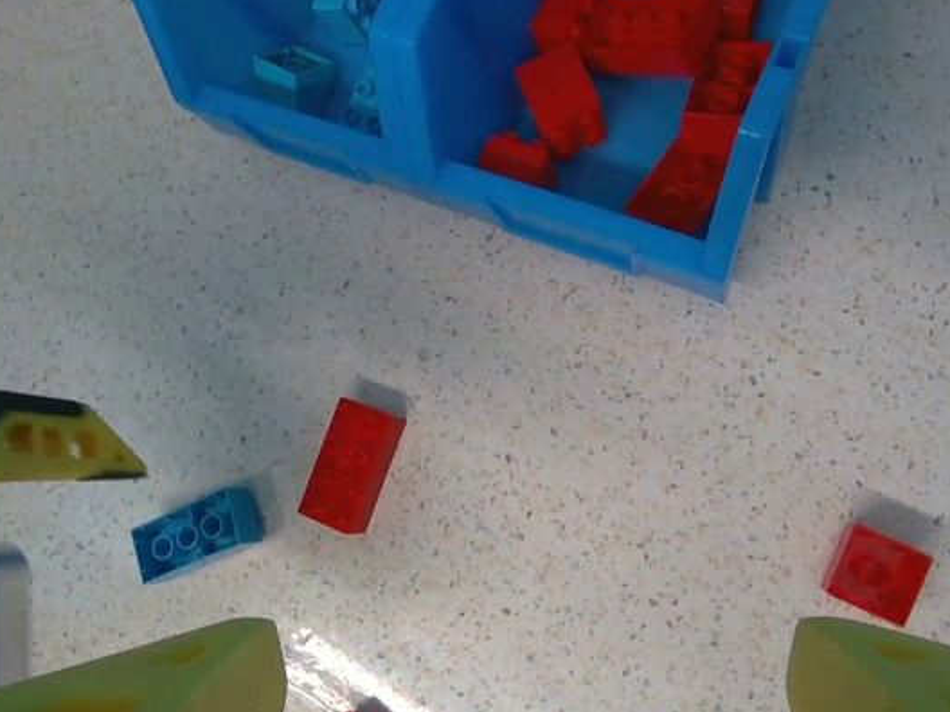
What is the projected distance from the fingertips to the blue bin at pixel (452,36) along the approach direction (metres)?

0.264 metres ahead.

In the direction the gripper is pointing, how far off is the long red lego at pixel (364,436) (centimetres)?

24.0 centimetres more.

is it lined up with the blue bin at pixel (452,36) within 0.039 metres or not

Nope.

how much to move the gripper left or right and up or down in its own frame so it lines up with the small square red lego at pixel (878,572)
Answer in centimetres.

It's 14.3 centimetres right and 12.2 centimetres down in the gripper's frame.

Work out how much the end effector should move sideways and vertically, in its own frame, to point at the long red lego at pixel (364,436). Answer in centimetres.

In the tool frame, pointing the fingers straight at the long red lego at pixel (364,436) calls for a shift of 8.3 centimetres left and 10.6 centimetres down.

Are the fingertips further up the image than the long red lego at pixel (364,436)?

Nope.

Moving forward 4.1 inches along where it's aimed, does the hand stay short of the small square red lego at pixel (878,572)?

Yep.

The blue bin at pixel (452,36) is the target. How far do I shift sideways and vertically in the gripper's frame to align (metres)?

The in-plane displacement from the gripper axis to the blue bin at pixel (452,36) amounts to 0.033 metres left and 0.075 metres up.

